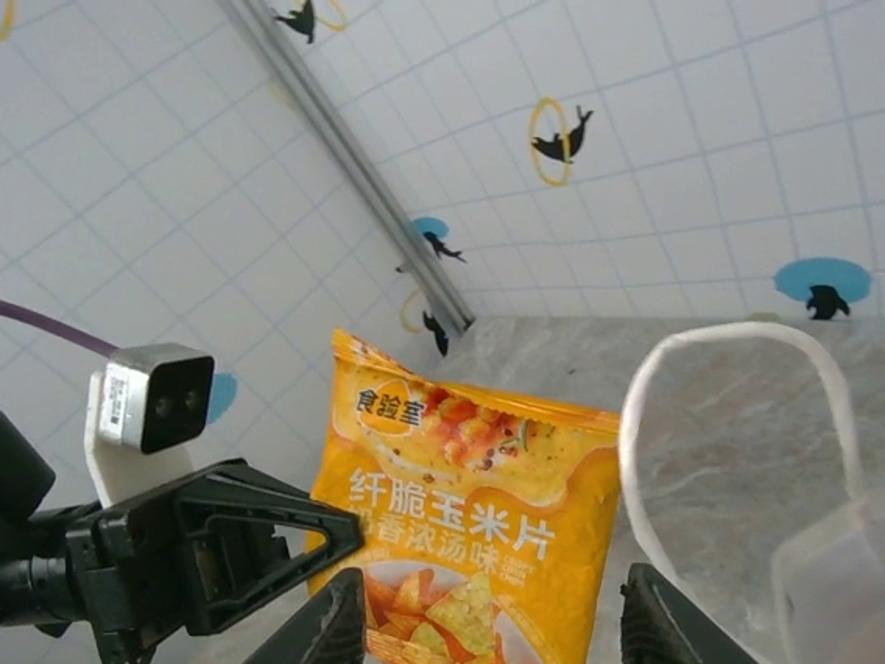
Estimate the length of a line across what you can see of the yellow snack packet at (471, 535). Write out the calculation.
Actual size ≈ 10.4 cm
Edges: (359, 514), (603, 561)
Size in the image = √((603 − 359)² + (561 − 514)²) = 248 px
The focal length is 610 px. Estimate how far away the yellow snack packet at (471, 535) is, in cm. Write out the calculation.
Depth = focal length × actual size ÷ size in the image = 610 × 10.4 ÷ 248 = 25.6 cm
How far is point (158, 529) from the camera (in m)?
0.251
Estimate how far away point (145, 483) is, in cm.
27.5
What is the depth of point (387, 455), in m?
0.251
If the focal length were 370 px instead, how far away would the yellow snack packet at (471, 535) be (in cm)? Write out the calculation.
Depth = focal length × actual size ÷ size in the image = 370 × 10.4 ÷ 248 = 15.5 cm
